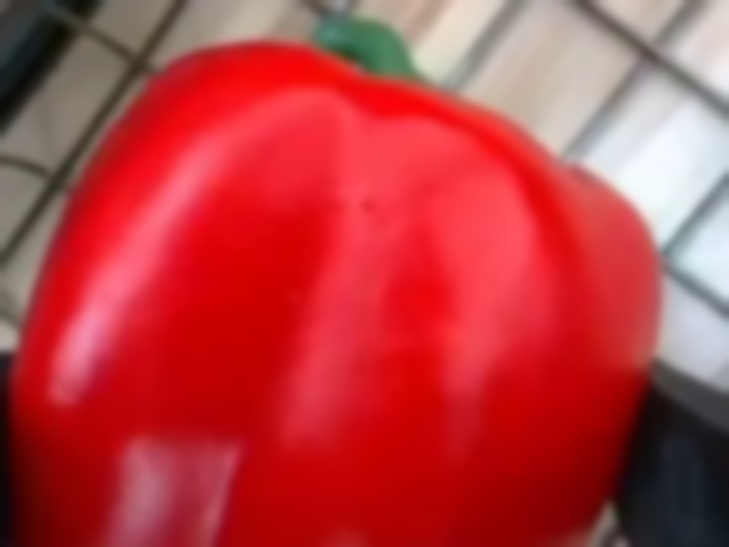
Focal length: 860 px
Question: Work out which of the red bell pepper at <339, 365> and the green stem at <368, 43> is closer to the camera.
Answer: The red bell pepper

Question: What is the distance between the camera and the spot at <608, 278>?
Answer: 9.6 cm

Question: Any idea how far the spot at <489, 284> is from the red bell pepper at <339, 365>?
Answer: 1.7 cm

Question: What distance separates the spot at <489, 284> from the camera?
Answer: 8.7 cm

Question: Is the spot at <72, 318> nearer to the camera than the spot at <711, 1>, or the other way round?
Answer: The spot at <72, 318>

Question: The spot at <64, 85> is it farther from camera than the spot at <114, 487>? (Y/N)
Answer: Y

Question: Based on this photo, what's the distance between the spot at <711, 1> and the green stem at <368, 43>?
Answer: 8.0 cm

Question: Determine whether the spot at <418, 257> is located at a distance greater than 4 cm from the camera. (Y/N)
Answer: Y

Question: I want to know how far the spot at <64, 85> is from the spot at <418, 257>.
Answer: 10.4 cm

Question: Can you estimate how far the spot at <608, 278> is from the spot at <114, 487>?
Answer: 5.6 cm

